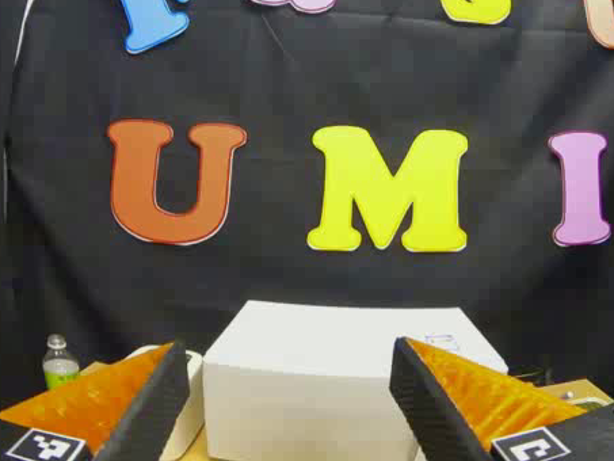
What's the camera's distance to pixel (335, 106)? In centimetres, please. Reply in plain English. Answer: Pixel (335, 106) lies at roughly 90.7 cm from the camera.
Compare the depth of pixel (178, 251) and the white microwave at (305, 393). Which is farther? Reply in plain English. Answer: Of pixel (178, 251) and the white microwave at (305, 393), the more remote from the camera is pixel (178, 251).
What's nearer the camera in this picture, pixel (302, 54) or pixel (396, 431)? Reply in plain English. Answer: Of pixel (302, 54) and pixel (396, 431), the camera is closer to pixel (396, 431).
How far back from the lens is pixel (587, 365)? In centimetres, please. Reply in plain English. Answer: Seen from the camera, pixel (587, 365) lies at a depth of 94.6 cm.
